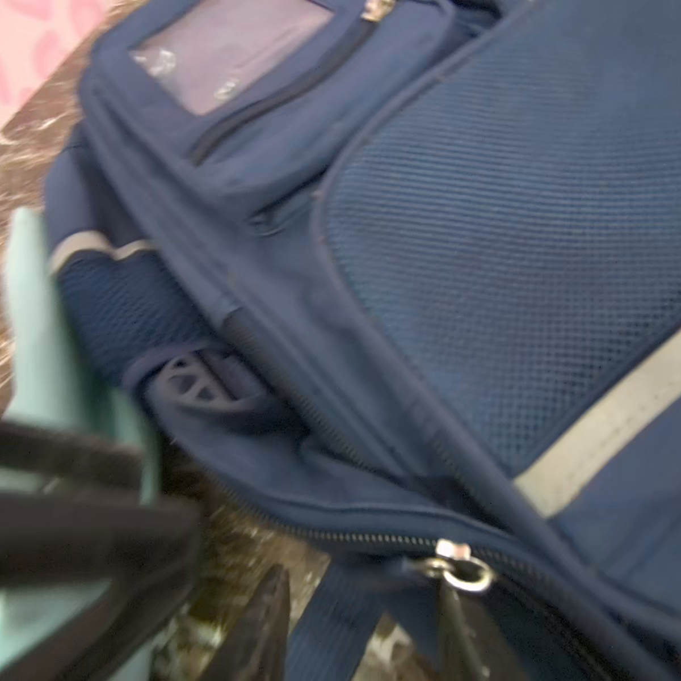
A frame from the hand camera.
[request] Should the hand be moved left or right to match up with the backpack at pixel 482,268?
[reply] right
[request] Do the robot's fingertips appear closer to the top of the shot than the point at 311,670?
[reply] Yes.
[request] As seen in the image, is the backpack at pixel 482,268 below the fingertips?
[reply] No.
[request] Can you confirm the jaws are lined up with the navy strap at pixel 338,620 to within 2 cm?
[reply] No.
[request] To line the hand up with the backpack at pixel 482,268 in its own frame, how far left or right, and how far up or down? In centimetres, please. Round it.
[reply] right: 3, then up: 6
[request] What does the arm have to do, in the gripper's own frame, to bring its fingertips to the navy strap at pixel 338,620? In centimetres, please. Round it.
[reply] left: 1, then down: 5, then forward: 2
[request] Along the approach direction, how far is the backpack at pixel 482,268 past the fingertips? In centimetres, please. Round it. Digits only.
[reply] 4
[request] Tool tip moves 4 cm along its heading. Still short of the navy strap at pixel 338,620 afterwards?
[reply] No.
